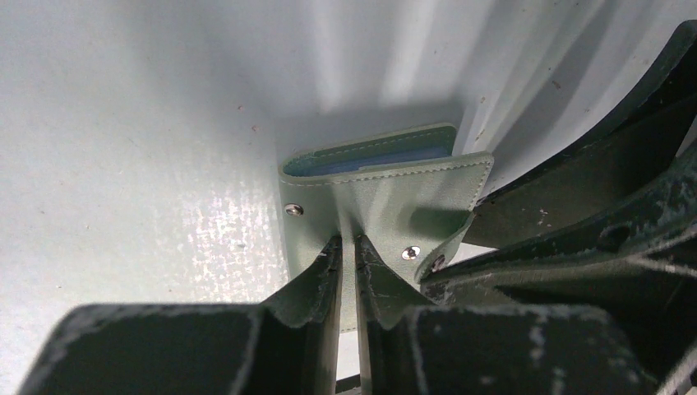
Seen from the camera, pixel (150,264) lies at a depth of 5.3 inches.
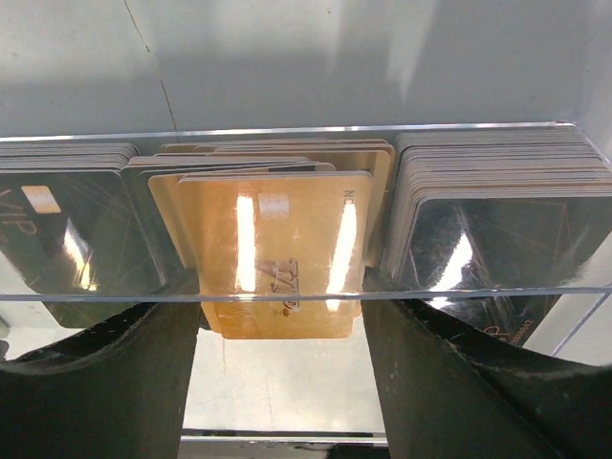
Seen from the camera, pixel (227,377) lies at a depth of 10.0 inches.
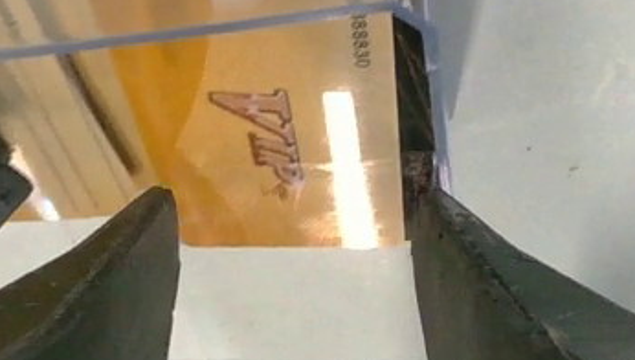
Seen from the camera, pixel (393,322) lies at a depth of 11.0 inches.
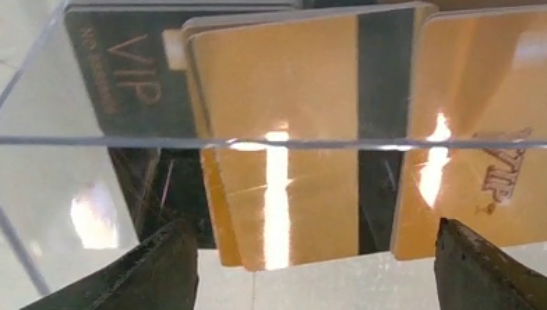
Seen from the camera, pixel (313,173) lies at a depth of 6.0 inches.
